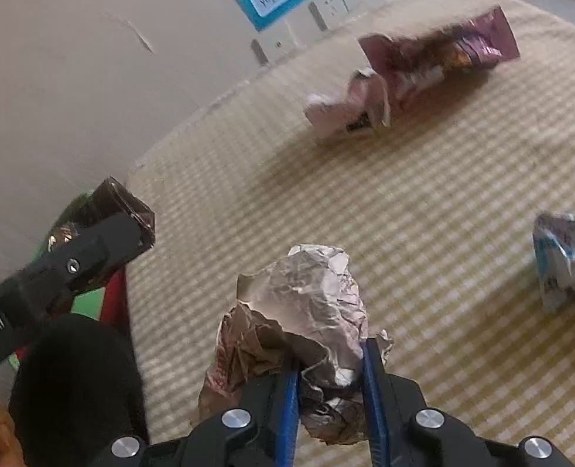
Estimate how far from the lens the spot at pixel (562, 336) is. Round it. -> 0.14 meters
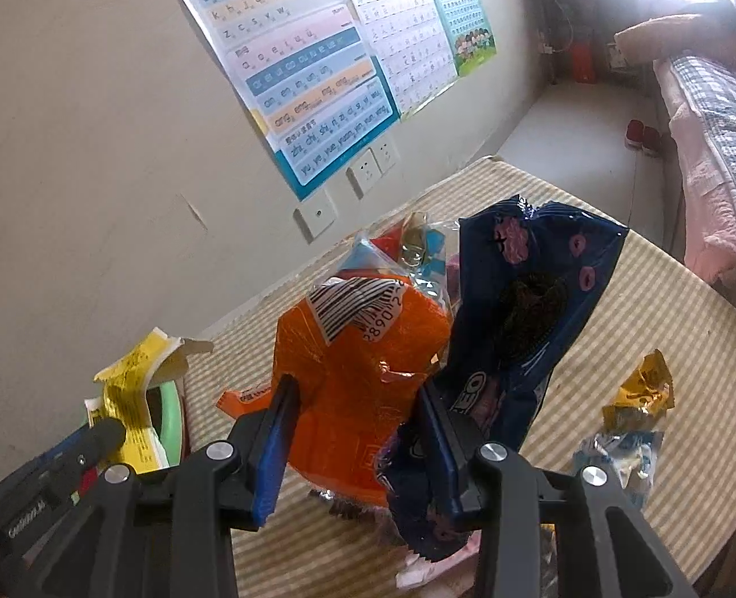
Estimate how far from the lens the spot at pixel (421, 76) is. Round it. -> 0.89 meters
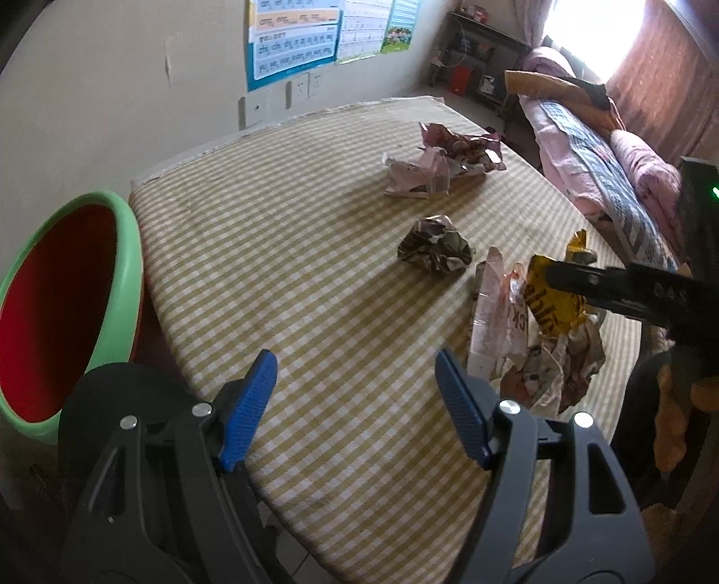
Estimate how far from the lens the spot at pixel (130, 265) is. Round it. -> 0.15 meters
